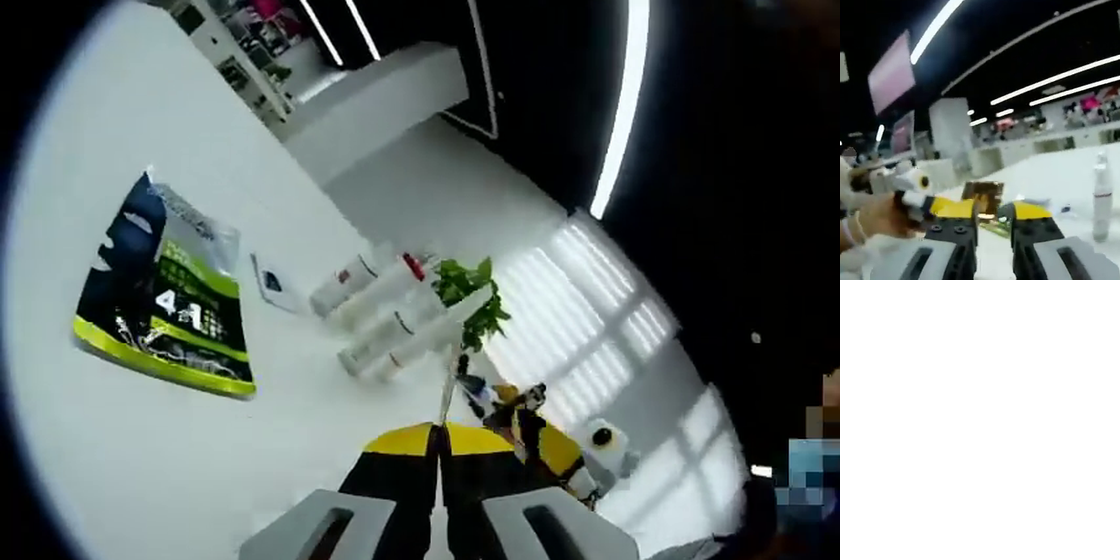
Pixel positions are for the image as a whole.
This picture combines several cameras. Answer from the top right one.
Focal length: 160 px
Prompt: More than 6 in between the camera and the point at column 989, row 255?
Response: yes

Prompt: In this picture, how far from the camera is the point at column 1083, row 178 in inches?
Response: 17.1 in

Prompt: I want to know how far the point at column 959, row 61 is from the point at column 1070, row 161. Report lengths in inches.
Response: 131.7 in

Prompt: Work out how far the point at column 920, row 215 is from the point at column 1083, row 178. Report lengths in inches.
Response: 19.1 in

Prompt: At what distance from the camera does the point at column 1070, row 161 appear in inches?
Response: 27.7 in

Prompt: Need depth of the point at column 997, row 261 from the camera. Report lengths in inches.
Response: 7.6 in

